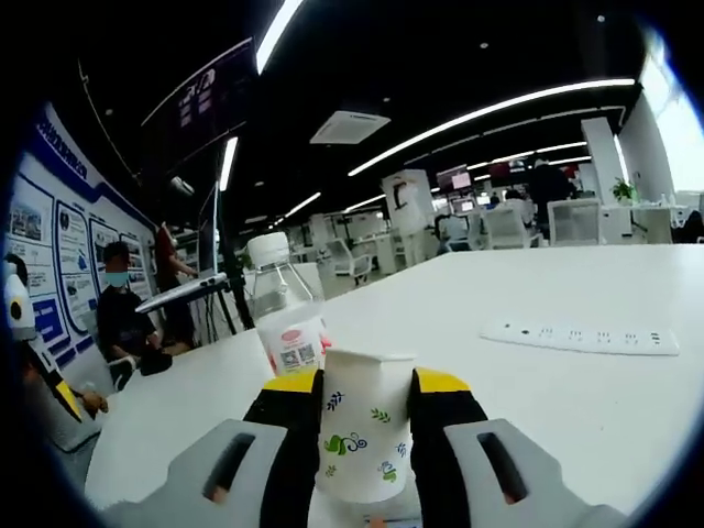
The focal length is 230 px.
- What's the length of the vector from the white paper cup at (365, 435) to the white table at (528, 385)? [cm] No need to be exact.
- 17cm
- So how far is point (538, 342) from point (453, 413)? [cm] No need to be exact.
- 23cm
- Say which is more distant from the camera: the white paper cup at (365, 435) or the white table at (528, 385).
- the white table
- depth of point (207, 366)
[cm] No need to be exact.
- 33cm
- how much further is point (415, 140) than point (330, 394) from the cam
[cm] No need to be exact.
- 392cm
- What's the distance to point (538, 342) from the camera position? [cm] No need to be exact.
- 21cm
